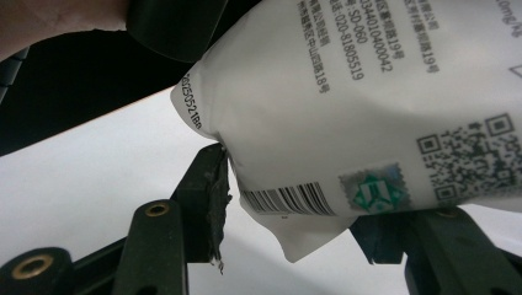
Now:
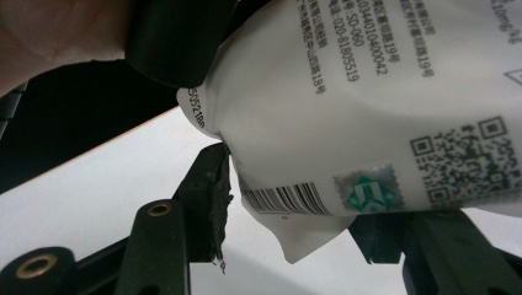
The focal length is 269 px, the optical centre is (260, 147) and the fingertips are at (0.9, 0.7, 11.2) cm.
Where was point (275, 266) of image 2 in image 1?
[276, 257]
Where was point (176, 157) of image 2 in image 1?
[173, 133]
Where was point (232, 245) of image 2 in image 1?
[232, 231]
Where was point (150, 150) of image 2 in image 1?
[147, 125]
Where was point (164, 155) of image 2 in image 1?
[161, 131]
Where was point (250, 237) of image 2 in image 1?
[250, 226]
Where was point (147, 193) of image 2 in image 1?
[143, 167]
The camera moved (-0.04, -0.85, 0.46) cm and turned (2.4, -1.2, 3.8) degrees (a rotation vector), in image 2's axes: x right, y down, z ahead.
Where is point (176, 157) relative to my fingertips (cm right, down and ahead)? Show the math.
In image 1: (173, 133)
Lens distortion: small
Corrected for the turn = (173, 133) rotated by (-2.4, 1.2, -3.8) degrees = (179, 150)
Disparity in y = 150 - 157 = -7 px, too small to triangulate
Estimated depth: about 30.9 cm
Right of the camera: about -9.7 cm
Down from the camera: about 1.3 cm
Offset = (right, down, depth) - fingertips = (-9.7, 1.3, 30.9) - (0.9, 0.7, 11.2) = (-10.6, 0.6, 19.7) cm
Between the fingers? no
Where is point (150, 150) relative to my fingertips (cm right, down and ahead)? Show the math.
In image 1: (147, 125)
Lens distortion: small
Corrected for the turn = (147, 125) rotated by (-2.4, 1.2, -3.8) degrees = (153, 144)
Disparity in y = 144 - 150 = -6 px, too small to triangulate
Estimated depth: about 33.2 cm
Right of the camera = (x - centre x) * depth / focal length = (150 - 260) * 33.2 / 269 = -13.6 cm
Down from the camera = (y - centre y) * depth / focal length = (150 - 147) * 33.2 / 269 = 0.4 cm
Offset = (right, down, depth) - fingertips = (-13.6, 0.4, 33.2) - (0.9, 0.7, 11.2) = (-14.5, -0.3, 22.0) cm
Between the fingers? no
